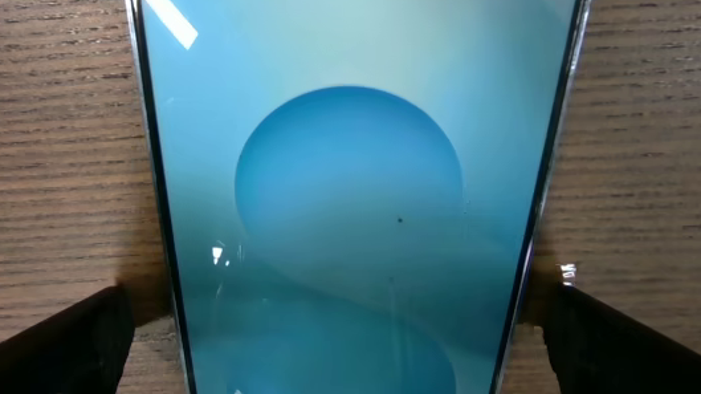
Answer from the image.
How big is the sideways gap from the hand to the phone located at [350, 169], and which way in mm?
Right 2mm
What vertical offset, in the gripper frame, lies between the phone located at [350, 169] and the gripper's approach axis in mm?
Up 35mm
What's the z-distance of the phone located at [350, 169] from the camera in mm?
~80mm
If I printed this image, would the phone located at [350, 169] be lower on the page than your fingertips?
No
